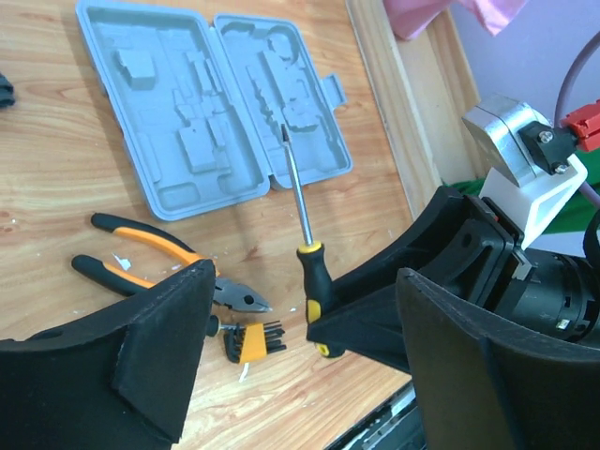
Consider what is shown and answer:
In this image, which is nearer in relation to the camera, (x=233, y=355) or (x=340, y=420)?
(x=233, y=355)

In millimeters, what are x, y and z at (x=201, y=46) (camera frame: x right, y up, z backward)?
(-108, 188, -376)

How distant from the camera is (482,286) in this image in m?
0.187

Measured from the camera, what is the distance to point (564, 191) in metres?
0.179

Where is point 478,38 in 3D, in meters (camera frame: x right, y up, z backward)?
(0.324, 0.355, -0.678)

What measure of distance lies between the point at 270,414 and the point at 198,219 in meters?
0.190

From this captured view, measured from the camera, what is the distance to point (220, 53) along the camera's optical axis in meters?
0.382

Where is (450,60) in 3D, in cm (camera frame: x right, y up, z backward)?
(27.1, 31.4, -67.9)

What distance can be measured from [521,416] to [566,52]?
730mm

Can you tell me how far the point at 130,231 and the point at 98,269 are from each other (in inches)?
1.45

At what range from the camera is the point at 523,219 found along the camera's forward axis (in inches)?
7.41

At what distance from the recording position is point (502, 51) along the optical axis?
2.154ft

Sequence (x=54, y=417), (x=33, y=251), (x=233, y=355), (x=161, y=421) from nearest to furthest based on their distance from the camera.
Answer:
(x=54, y=417) < (x=161, y=421) < (x=33, y=251) < (x=233, y=355)

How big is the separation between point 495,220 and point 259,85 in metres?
0.308

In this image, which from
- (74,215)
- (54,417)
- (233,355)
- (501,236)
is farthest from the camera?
(233,355)

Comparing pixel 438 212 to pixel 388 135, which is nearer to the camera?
pixel 438 212

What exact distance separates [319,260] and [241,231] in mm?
156

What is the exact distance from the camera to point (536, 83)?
63.1cm

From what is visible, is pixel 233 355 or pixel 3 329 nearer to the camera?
pixel 3 329

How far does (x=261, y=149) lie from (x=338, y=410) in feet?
0.922

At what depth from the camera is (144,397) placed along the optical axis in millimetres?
89

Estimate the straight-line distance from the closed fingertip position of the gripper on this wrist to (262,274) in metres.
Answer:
0.220

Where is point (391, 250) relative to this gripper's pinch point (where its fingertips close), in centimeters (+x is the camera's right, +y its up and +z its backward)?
(5.7, 0.4, -9.1)

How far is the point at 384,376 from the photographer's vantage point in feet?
1.396

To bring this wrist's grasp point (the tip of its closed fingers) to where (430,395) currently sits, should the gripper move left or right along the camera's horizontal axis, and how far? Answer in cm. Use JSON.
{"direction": "right", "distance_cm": 3.8}

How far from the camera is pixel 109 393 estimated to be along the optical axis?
7.4cm

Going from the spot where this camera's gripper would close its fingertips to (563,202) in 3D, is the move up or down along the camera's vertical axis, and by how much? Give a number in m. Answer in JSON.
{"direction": "up", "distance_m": 0.031}
